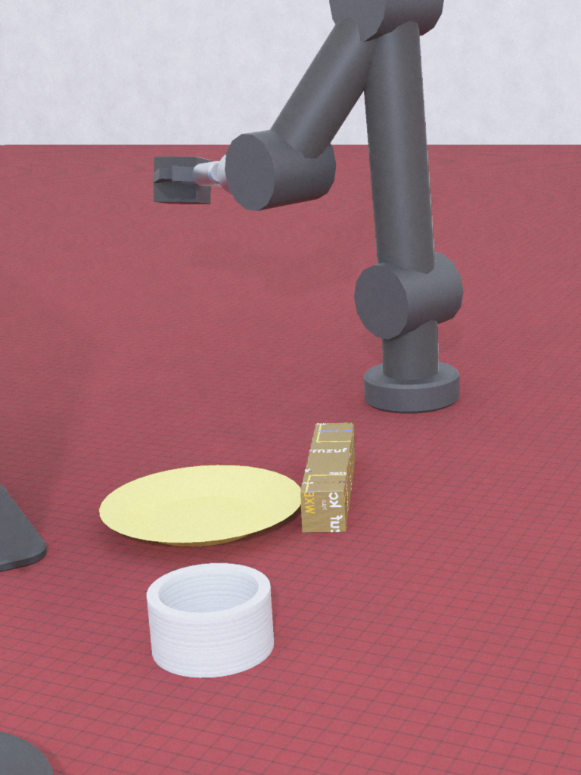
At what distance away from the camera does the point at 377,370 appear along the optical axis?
5.105 ft

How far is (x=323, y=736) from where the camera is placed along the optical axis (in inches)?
33.96

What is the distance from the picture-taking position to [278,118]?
1.459m

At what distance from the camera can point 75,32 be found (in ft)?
14.721

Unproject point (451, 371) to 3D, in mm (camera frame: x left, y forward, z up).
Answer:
(-190, 1533, 18)

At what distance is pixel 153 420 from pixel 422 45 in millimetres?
2707

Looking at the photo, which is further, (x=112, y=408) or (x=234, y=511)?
(x=112, y=408)

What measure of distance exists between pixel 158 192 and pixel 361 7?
472 millimetres

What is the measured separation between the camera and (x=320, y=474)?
1214 millimetres

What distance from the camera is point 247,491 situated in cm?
127.2

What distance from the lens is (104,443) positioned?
1.460 m

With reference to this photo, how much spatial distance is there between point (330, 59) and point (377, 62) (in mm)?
51

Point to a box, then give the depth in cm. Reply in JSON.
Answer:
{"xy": [328, 478], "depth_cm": 120.3}

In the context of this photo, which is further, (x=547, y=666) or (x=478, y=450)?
(x=478, y=450)

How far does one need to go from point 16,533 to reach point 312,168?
54.0 centimetres

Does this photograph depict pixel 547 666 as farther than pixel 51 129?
No

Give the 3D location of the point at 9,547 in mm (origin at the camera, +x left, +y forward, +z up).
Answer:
(253, 1169, -144)

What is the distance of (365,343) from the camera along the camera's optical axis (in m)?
1.813
